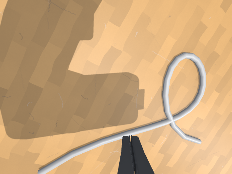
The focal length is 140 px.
Which of these is closer to the viewer: point (108, 160) or point (30, 104)? point (30, 104)
Estimate the extra distance from the camera to point (133, 79) compared with point (29, 61). Roughly is fine. 26mm
Depth estimate for point (217, 167), please. Roughly is fine. 204mm
